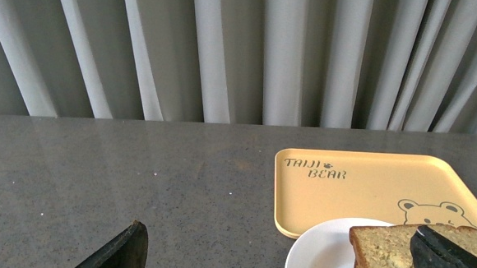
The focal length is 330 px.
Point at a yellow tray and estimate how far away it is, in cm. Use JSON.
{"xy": [321, 185], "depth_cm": 53.0}
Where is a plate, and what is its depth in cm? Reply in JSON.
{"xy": [319, 262], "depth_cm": 38.1}
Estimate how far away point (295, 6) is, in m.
0.557
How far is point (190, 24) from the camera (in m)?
0.635
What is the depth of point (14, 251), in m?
0.412
